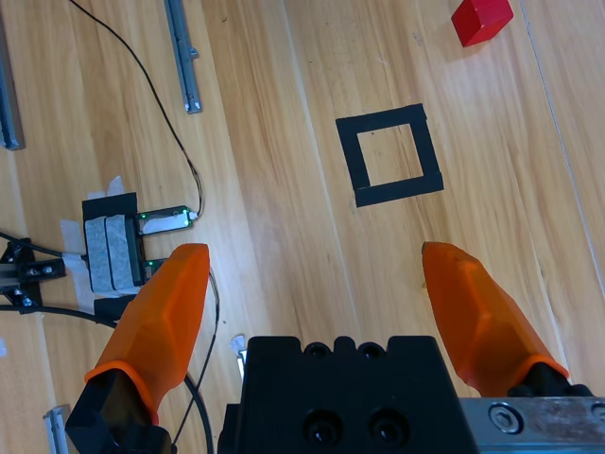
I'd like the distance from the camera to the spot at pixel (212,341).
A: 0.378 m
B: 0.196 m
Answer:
A
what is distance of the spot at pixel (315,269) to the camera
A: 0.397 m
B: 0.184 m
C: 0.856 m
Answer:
A
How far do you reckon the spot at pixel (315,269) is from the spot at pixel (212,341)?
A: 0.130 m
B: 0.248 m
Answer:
A
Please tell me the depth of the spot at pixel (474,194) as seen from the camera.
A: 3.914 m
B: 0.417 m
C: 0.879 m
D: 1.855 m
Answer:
B
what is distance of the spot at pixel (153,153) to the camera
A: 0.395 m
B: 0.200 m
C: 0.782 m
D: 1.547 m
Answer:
A
